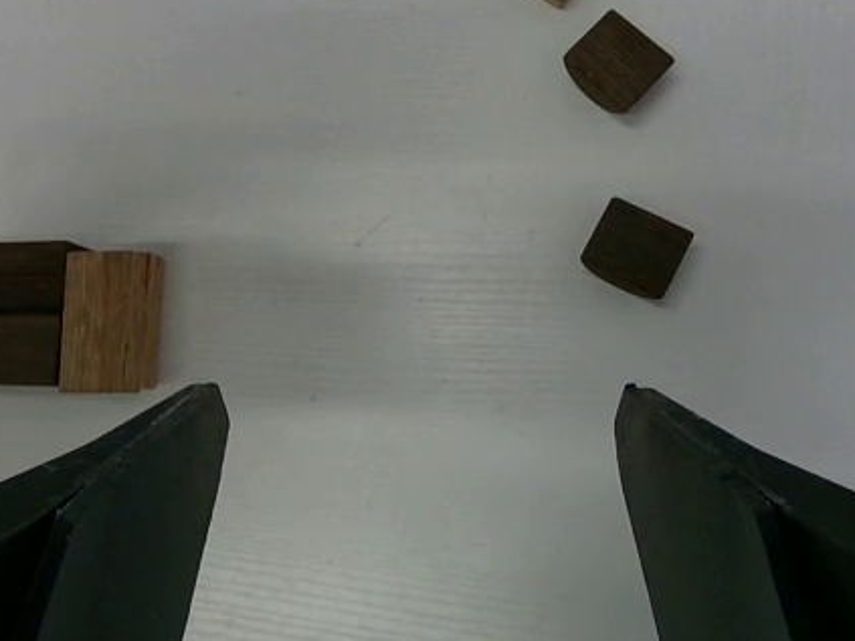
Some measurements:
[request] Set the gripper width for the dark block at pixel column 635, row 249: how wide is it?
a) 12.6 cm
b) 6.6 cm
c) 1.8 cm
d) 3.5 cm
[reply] d
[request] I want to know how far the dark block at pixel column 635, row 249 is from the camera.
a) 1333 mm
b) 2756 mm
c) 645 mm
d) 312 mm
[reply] d
